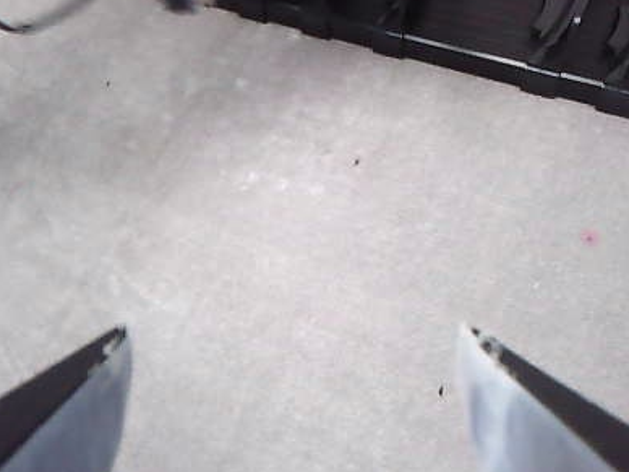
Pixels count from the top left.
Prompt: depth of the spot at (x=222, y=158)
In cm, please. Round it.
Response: About 53 cm

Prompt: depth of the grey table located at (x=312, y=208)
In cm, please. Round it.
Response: About 50 cm

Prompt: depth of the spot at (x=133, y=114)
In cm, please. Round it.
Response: About 56 cm

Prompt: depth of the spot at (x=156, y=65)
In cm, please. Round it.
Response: About 57 cm

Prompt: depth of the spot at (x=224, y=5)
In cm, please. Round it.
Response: About 57 cm

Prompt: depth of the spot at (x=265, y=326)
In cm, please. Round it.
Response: About 48 cm

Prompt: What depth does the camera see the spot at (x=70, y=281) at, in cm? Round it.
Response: About 52 cm

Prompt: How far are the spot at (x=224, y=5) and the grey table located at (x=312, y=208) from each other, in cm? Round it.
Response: About 19 cm

